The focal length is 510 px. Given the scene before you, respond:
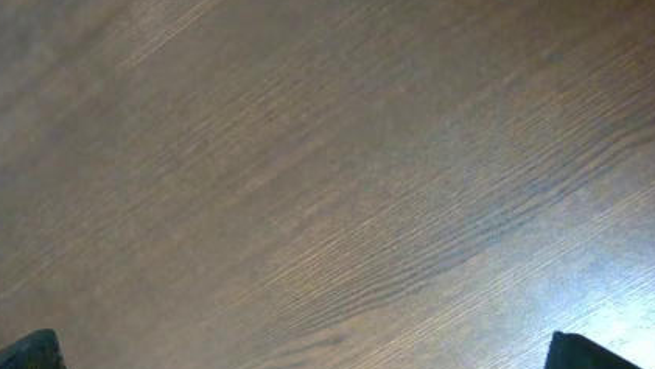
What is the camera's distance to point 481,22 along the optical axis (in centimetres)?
37.7

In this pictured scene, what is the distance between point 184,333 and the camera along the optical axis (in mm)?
400

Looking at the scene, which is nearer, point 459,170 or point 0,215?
point 459,170

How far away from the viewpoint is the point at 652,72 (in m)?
0.365

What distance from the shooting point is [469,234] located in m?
0.378

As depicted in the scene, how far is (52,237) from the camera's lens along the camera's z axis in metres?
0.412

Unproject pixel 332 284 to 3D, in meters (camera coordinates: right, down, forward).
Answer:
(0.003, 0.076, 0.388)

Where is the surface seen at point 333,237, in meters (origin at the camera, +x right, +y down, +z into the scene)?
(0.004, 0.040, 0.388)

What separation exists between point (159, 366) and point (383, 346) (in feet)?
0.587

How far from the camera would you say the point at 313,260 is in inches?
15.34

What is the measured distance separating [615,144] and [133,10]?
1.266 feet

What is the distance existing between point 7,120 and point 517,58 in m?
0.416

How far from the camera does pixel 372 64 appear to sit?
0.385 metres

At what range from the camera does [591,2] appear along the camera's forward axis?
36.9 cm

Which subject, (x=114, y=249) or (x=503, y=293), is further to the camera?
(x=114, y=249)

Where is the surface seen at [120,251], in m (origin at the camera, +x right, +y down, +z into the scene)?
(-0.168, 0.054, 0.405)

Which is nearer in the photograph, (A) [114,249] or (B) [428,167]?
(B) [428,167]

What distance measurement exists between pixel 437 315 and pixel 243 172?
7.20 inches

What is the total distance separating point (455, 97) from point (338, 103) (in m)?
0.087

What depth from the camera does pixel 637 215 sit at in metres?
0.366

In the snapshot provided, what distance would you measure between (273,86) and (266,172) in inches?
2.64
